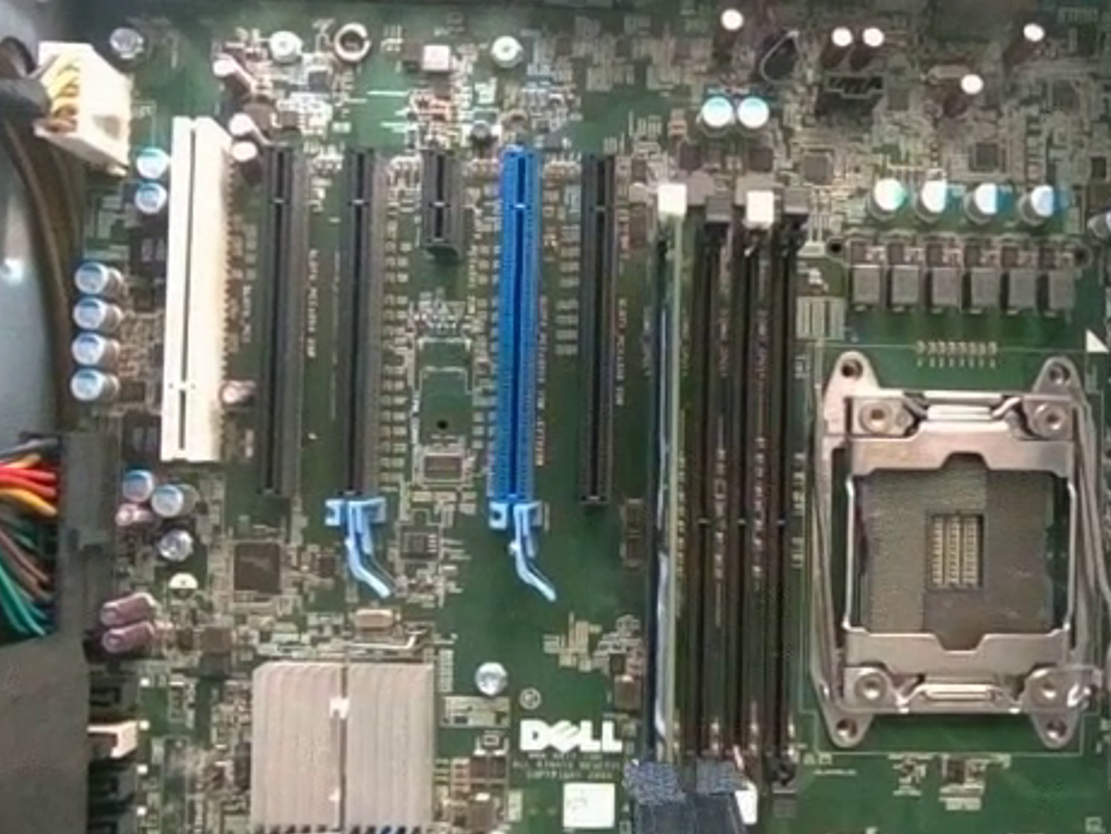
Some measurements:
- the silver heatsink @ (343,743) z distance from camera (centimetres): 23.9
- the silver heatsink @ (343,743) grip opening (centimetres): 4.4
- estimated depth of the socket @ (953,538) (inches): 9.8
